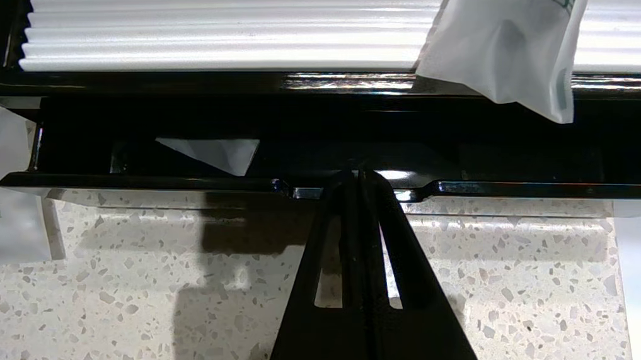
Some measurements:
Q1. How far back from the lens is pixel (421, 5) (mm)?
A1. 116 mm

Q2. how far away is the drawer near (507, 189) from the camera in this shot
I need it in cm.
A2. 11.4 cm

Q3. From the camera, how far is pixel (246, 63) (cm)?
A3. 11.6 cm

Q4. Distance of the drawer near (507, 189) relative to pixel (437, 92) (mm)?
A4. 34 mm

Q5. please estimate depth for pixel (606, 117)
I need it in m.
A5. 0.124 m

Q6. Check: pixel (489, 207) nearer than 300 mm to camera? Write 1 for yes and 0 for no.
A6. 1

